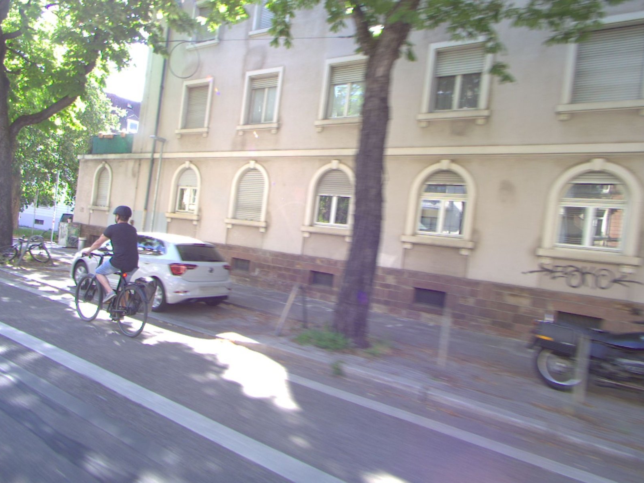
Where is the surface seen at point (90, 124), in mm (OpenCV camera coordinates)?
(-14310, -6935, 24393)

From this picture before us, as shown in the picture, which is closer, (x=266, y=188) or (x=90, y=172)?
(x=266, y=188)

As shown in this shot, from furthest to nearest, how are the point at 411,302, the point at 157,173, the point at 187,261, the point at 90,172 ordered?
the point at 90,172, the point at 157,173, the point at 411,302, the point at 187,261

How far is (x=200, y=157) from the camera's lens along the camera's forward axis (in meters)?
14.0

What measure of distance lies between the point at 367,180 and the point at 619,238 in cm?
608

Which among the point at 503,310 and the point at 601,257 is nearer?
the point at 601,257

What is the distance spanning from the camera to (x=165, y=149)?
15077 millimetres

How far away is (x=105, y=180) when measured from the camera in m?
17.1

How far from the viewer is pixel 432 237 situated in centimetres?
1003

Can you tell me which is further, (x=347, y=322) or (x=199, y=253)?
(x=199, y=253)

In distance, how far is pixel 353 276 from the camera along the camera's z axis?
5996 mm

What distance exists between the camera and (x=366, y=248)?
6014 millimetres

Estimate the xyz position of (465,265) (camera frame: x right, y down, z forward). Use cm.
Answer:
(336, 55, 944)

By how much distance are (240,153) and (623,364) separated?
11208 mm

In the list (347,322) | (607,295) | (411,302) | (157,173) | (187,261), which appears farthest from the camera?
(157,173)

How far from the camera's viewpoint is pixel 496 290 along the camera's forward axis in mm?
8984

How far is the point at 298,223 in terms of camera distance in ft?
38.8

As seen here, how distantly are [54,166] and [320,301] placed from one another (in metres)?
23.8

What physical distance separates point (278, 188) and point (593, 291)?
839cm

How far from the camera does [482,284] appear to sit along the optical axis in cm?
913

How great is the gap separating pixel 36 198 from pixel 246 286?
21.1 metres

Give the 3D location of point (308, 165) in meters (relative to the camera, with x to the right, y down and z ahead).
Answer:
(-0.40, -2.15, 11.79)

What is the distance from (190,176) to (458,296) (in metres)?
10.2
